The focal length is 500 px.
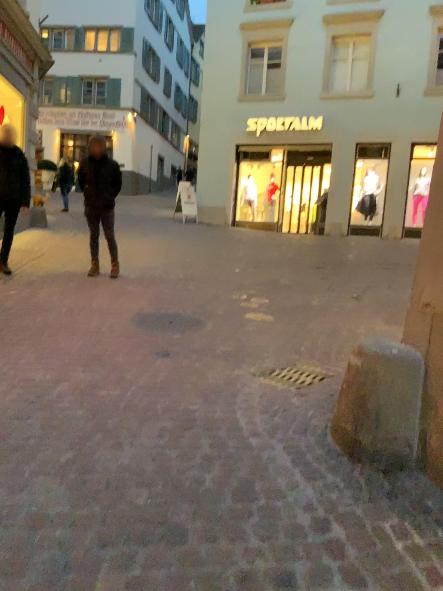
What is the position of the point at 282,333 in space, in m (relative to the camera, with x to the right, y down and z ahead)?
(0.55, 0.34, 4.48)

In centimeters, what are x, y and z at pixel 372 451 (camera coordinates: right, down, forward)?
(68, 70, 226)

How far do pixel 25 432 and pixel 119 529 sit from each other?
0.83 m

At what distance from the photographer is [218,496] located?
1.99 m

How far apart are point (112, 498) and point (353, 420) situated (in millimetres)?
1105

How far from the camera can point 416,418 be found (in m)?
2.23

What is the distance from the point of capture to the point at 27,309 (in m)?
4.48

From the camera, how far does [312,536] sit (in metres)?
1.82

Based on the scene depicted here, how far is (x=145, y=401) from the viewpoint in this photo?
2801 mm

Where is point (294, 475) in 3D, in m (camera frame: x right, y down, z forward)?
(0.32, 0.78, 2.18)

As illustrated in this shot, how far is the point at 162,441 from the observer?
2.37 m

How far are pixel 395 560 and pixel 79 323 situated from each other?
3110mm

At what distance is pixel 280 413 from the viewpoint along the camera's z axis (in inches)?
111

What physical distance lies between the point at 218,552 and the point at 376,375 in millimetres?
1039

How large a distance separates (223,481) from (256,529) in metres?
0.30

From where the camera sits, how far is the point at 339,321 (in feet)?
16.2

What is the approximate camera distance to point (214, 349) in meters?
3.91

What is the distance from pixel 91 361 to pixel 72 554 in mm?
1858
